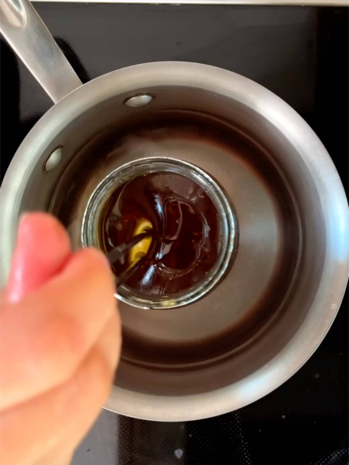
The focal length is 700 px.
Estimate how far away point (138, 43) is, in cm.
33.6
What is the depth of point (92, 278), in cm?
21.7
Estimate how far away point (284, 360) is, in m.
0.28
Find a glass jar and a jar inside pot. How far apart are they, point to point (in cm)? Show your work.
Glass jar: pixel (214, 196), depth ~ 34.0 cm
Jar inside pot: pixel (172, 227), depth ~ 34.8 cm
Difference across the image ~ 2.6 cm
Depth difference = 34.8 - 34.0 = 0.8 cm
Straight-line distance = sqrt(difference across the image**2 + depth difference**2) = sqrt(2.6**2 + 0.8**2) = 2.7 cm
